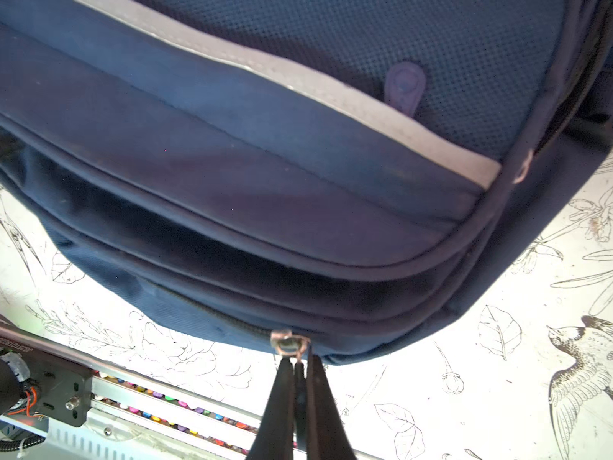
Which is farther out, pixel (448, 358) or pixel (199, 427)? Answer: pixel (199, 427)
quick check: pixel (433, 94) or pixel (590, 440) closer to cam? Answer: pixel (433, 94)
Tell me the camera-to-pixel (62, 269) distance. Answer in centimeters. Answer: 27.2
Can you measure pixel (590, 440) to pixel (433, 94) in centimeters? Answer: 33.6
